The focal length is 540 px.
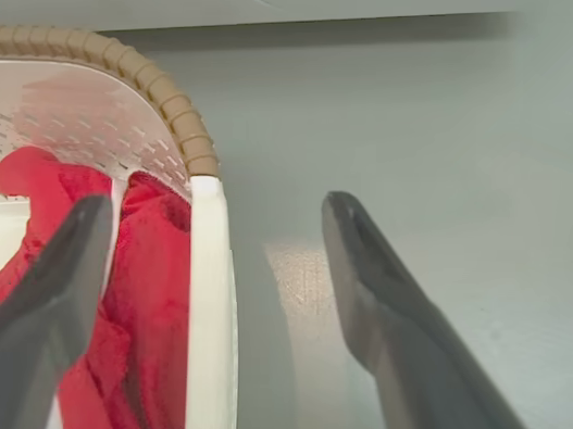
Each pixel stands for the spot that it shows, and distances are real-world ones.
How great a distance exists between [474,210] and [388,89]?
0.087 m

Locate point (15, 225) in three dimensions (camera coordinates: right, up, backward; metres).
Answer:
(-0.156, -0.006, -0.296)

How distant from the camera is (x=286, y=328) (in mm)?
285

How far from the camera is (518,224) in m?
0.292

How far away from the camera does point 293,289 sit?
0.292 metres

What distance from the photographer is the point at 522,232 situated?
29.0 cm

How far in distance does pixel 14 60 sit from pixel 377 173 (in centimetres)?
19.5

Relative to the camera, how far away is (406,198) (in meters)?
0.303

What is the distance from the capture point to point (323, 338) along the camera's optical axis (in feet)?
0.933

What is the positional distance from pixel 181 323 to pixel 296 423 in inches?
5.09

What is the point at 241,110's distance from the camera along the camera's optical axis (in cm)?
33.1

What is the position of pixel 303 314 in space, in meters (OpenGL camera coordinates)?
(0.008, -0.053, -0.288)

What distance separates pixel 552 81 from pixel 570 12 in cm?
4.8

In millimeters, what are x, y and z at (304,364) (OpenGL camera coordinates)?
(9, -77, -280)

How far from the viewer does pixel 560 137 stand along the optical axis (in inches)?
11.94

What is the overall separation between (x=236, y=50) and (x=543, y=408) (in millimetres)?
263

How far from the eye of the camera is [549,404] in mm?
264

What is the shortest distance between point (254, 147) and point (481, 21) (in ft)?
0.513
